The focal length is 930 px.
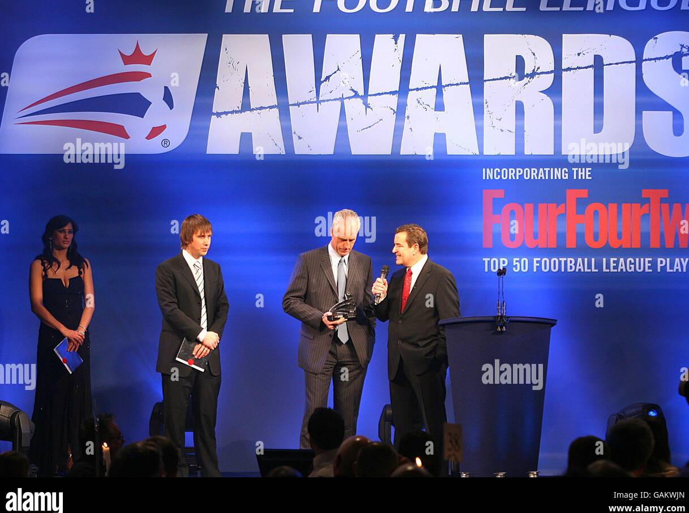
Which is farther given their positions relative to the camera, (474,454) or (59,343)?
(59,343)

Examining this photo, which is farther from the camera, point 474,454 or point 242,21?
point 242,21

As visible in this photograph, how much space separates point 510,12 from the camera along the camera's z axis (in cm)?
720

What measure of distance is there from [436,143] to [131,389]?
9.94ft

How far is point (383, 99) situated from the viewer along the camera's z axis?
7195 millimetres

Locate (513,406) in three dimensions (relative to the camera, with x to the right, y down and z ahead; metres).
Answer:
(0.99, 0.88, 5.44)

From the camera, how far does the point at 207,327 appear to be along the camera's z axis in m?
6.71

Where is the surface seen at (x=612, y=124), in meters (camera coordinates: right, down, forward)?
(2.07, -1.01, 7.16)

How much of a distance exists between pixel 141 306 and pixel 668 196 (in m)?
4.16

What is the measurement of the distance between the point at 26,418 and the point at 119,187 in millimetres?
1911

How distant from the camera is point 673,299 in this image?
7.17 meters

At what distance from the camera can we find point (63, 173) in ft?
23.6

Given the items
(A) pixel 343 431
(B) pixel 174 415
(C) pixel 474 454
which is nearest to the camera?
(A) pixel 343 431

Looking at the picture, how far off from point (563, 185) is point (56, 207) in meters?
3.92

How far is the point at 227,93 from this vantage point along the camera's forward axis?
7.22 metres

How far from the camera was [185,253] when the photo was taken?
675cm

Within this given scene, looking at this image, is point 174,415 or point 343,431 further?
point 174,415

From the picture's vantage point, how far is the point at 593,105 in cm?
717

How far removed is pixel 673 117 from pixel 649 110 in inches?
7.9

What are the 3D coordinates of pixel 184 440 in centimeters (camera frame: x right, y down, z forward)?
(-116, 134, 677)

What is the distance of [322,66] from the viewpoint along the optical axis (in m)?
7.19

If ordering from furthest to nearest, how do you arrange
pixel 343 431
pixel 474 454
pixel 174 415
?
pixel 174 415 > pixel 474 454 > pixel 343 431

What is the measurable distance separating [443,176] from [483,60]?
0.94 metres
